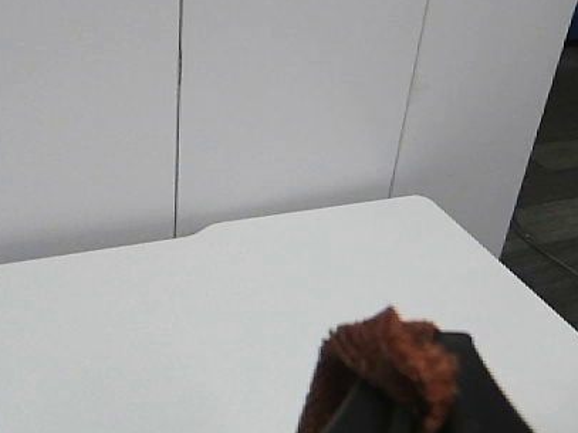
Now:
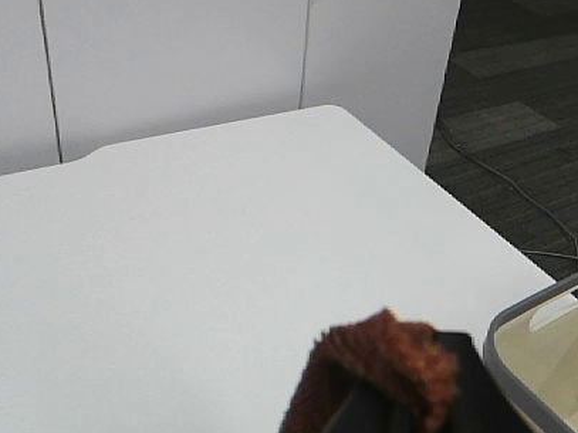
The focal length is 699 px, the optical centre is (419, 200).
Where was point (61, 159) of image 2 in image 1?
[176, 234]
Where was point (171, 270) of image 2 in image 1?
[271, 346]
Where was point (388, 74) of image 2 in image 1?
[472, 169]
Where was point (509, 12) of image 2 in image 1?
out of view
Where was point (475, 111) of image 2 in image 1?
[544, 203]
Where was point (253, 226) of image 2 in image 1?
[346, 308]
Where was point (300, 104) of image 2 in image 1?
[390, 193]
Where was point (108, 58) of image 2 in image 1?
[228, 146]
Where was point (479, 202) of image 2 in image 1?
[547, 295]
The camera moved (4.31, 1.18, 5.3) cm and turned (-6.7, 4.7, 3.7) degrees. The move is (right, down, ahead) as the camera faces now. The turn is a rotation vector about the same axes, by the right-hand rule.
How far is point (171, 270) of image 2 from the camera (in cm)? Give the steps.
Match in image 1: (271, 346)
Lens distortion: small
Corrected for the turn = (271, 346) rotated by (6.7, -4.7, -3.7) degrees = (220, 276)
Parallax in x = 220 - 171 = 49 px
Pixels from centre = 220 - 419 = -199 px
Depth = (focal length * move right - pixels from centre * move ahead) / parallax = (699 * 4.31 - (-199) * 5.3) / 49 = (3012.69 - (-1054.7)) / 49 = 4067.39 / 49 = 83.0 cm
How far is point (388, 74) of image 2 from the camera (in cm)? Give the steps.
Match in image 1: (472, 169)
Lens distortion: small
Corrected for the turn = (472, 169) rotated by (6.7, -4.7, -3.7) degrees = (410, 85)
Parallax in x = 410 - 388 = 22 px
Pixels from centre = 410 - 419 = -9 px
Depth = (focal length * move right - pixels from centre * move ahead) / parallax = (699 * 4.31 - (-9) * 5.3) / 22 = (3012.69 - (-47.7)) / 22 = 3060.39 / 22 = 139.1 cm
